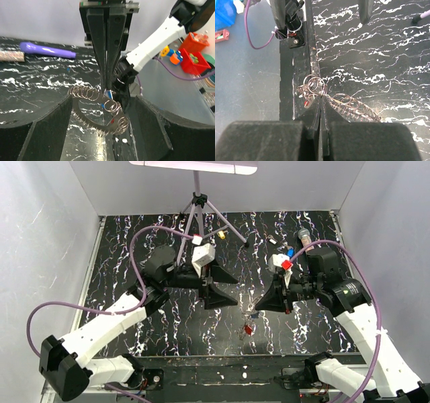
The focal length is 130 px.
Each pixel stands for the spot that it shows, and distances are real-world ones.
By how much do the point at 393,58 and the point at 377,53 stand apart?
0.05 m

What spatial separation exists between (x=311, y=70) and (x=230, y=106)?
1.162ft

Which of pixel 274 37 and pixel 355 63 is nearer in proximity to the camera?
pixel 355 63

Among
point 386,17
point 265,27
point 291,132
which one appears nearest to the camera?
point 291,132

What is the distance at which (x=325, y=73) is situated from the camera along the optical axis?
45.4 centimetres

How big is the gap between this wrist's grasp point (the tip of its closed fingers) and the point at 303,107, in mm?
300

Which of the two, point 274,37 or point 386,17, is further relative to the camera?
point 274,37

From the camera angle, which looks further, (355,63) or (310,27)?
(310,27)

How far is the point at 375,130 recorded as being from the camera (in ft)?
0.10

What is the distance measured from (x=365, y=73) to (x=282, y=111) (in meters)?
0.30

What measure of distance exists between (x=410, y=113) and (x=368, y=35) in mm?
281

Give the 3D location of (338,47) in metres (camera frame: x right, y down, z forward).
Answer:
(0.056, -0.123, 0.476)

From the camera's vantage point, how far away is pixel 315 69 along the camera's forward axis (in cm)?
47.7

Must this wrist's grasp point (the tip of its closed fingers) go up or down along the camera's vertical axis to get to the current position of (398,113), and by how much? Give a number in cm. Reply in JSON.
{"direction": "down", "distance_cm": 6.8}

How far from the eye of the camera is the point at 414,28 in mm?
429

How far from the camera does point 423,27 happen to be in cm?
42.3

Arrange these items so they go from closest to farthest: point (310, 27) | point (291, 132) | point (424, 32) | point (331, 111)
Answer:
point (291, 132) → point (331, 111) → point (424, 32) → point (310, 27)

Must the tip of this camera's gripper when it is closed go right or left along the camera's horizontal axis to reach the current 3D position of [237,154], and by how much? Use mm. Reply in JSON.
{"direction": "left", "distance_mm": 17}

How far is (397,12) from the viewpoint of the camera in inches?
18.28

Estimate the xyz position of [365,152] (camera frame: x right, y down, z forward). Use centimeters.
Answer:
(1.0, 1.6, 2.9)

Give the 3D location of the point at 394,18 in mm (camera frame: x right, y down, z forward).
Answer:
(254, -225, 459)

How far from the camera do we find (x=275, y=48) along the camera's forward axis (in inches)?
21.72

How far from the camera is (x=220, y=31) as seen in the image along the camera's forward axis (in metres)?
0.65

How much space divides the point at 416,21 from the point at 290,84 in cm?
47.3

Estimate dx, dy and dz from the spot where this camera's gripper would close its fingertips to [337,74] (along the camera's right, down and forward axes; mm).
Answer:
(50, -43, 292)

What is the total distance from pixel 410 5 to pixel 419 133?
1.395ft

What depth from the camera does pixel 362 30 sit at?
476mm
